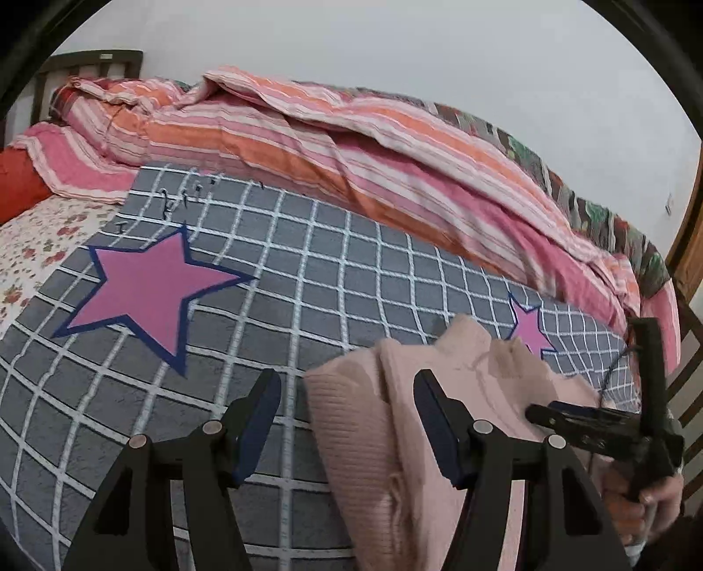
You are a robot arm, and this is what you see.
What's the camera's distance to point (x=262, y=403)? ~90 millimeters
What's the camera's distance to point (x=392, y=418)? ~137 millimeters
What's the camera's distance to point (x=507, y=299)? ~343 millimeters
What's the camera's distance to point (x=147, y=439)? ~61 millimeters
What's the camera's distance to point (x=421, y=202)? ~341 millimeters
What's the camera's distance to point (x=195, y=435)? ~67 millimeters
